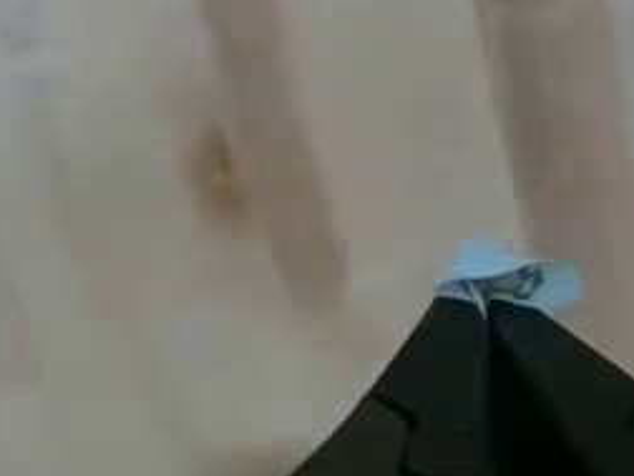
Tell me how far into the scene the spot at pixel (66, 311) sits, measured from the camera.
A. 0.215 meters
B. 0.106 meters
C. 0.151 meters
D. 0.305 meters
C. 0.151 meters
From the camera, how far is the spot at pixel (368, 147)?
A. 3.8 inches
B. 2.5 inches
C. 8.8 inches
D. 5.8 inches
D. 5.8 inches
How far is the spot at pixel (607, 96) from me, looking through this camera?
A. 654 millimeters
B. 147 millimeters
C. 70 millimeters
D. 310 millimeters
B. 147 millimeters
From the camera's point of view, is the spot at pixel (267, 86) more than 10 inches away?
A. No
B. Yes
A. No
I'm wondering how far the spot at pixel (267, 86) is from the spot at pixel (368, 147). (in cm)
2.1 centimeters
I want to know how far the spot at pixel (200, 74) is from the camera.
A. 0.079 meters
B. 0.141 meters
B. 0.141 meters
